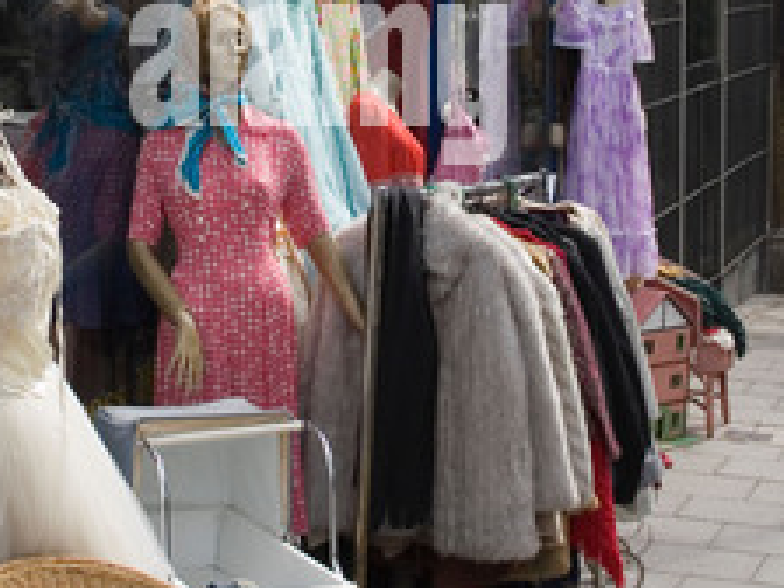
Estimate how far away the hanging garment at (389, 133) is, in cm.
630.9
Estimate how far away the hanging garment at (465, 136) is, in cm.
768.0
